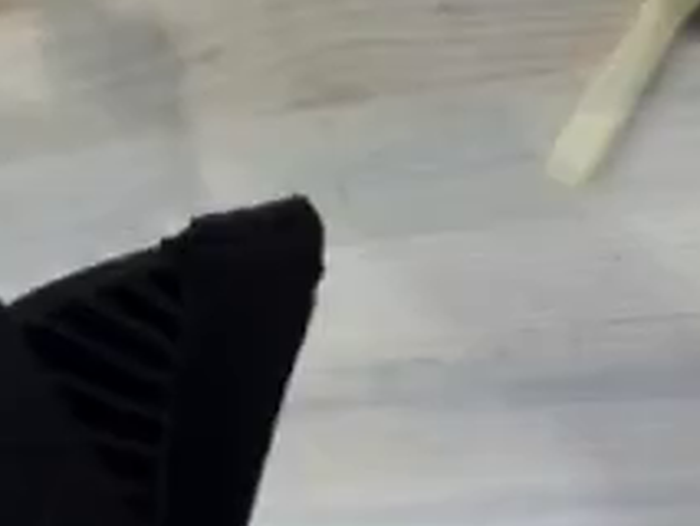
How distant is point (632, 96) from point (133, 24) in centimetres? approx. 14.7 centimetres
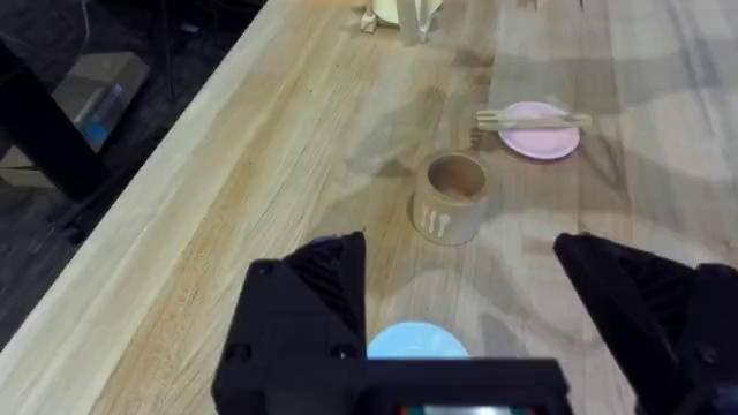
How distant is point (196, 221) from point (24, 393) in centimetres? approx. 16.6 centimetres
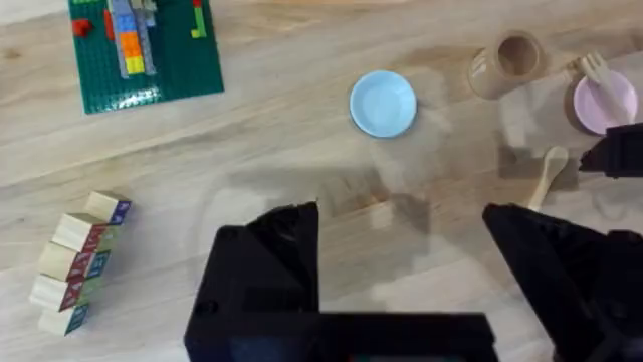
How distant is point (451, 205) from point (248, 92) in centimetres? approx. 27.9 centimetres
